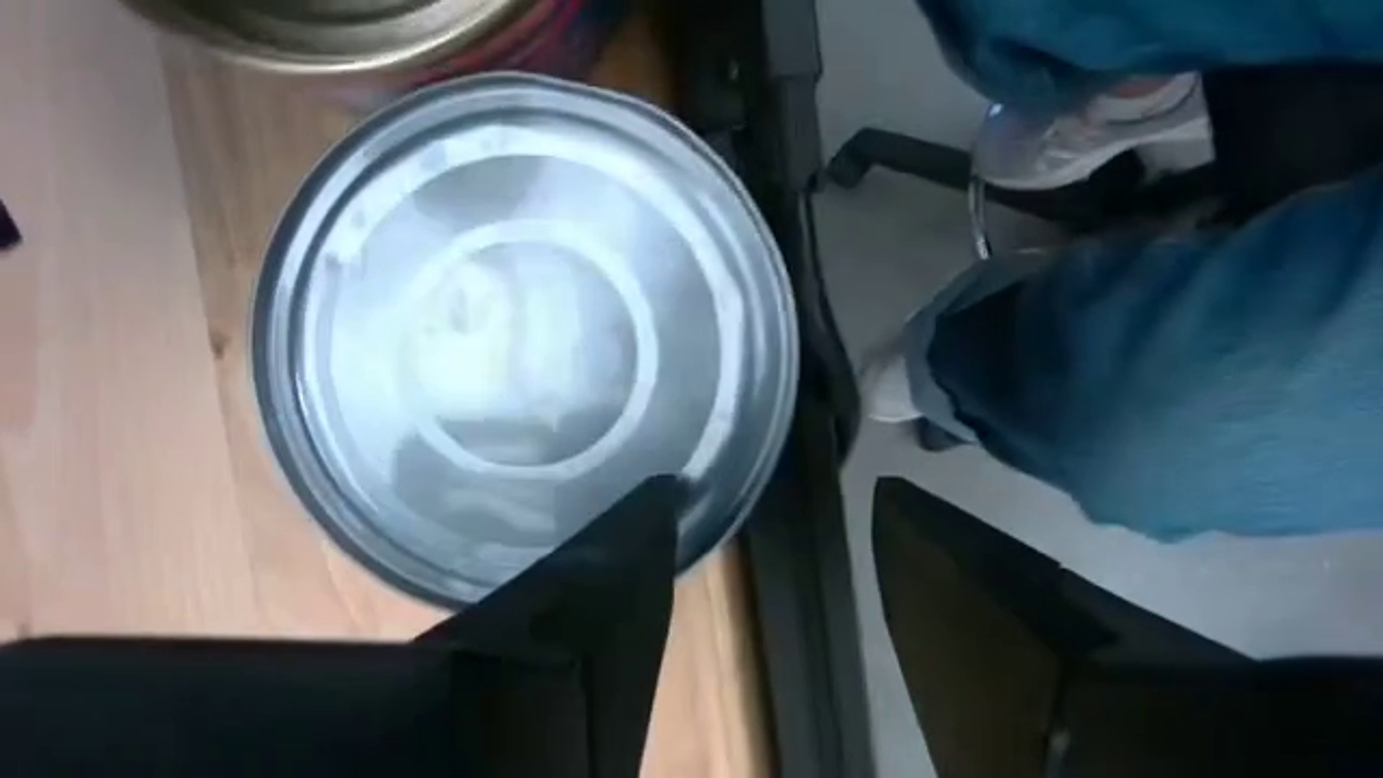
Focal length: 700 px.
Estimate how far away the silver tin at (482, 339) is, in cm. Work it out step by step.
Actual size ≈ 8.4 cm
Edge pixels: (253, 377), (790, 288)
Apparent size = sqrt((790 - 253)^2 + (377 - 288)^2) = 544 px
Distance = focal length * actual size / apparent size = 700 * 8.4 / 544 = 10.8 cm
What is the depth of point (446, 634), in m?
0.06
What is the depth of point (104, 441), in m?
0.13
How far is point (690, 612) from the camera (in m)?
0.14
